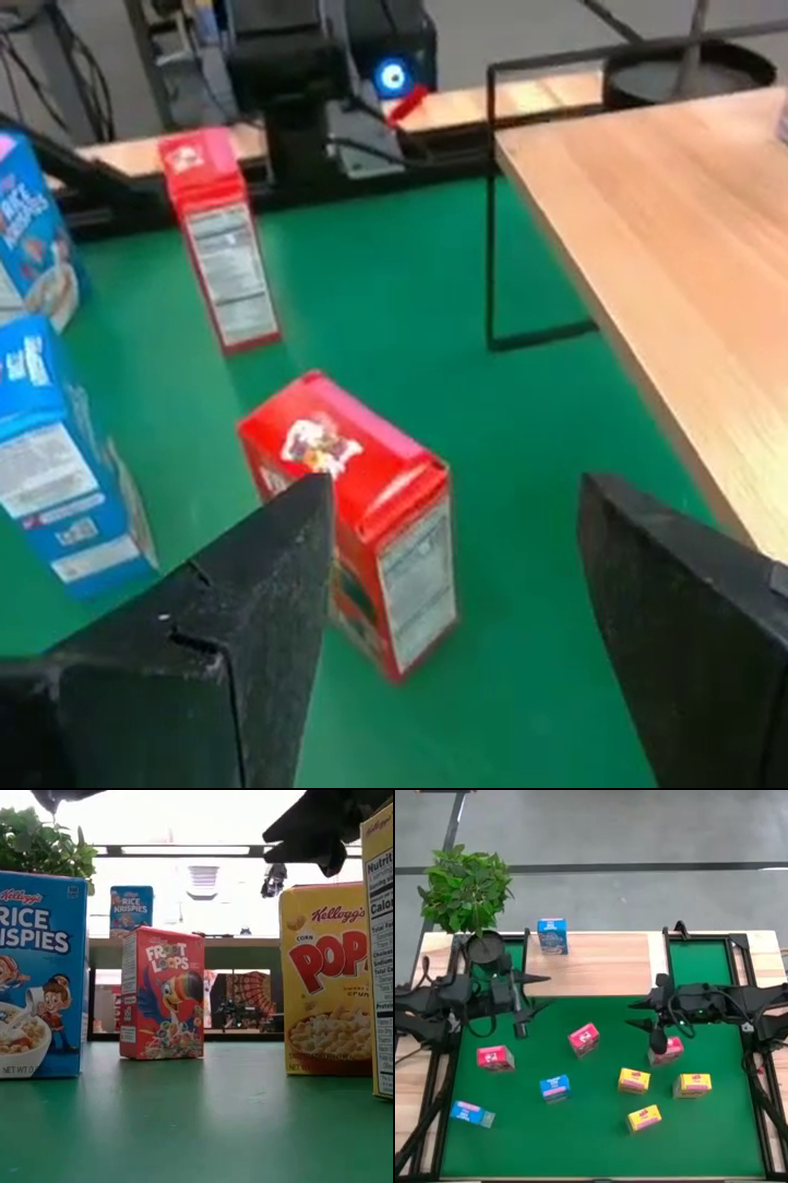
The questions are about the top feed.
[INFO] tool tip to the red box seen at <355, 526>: 12.6 centimetres
